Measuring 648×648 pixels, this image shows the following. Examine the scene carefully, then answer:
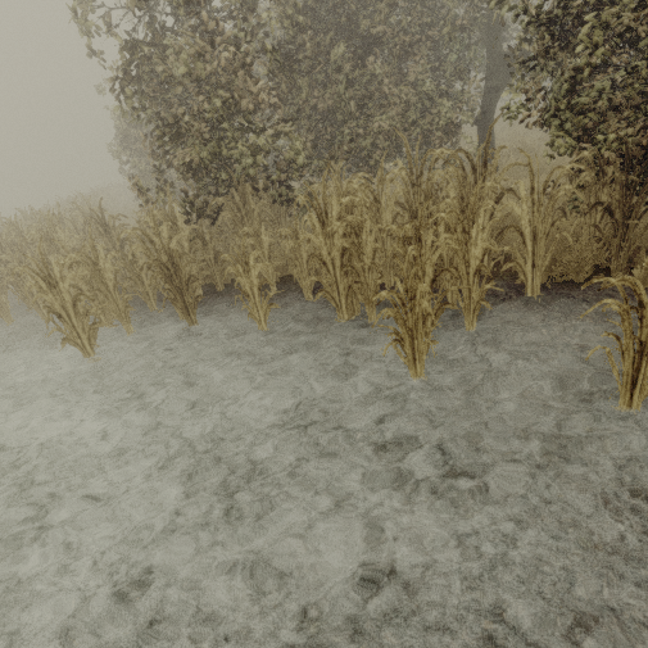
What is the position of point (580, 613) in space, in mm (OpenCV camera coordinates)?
(1354, 1546, 2192)

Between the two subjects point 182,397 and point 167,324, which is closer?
point 182,397

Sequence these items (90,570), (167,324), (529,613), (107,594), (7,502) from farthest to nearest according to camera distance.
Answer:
(167,324) > (7,502) > (90,570) > (107,594) > (529,613)

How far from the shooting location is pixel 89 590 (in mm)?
2749

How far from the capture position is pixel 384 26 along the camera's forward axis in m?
8.31

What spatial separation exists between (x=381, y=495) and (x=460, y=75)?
32.8ft

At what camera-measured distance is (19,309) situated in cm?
990

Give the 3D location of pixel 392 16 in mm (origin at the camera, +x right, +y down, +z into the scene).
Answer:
(1302, -6045, 8595)

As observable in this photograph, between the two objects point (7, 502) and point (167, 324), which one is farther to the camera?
point (167, 324)

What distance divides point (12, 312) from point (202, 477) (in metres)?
9.36

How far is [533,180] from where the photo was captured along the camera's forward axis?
479 centimetres

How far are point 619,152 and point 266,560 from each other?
564 centimetres

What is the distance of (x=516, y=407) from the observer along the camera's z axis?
3675 millimetres

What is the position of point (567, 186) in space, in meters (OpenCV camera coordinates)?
(2.66, -1.49, 4.82)

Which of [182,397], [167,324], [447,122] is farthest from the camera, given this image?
[447,122]

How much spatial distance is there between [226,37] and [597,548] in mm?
7525

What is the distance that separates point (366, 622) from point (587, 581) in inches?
49.5

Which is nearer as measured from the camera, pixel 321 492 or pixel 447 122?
pixel 321 492

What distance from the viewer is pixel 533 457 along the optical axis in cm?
316

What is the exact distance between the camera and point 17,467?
13.7 feet

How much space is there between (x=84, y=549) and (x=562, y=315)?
531cm

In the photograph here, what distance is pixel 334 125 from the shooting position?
9666mm

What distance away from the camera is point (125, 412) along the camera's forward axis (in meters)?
4.77
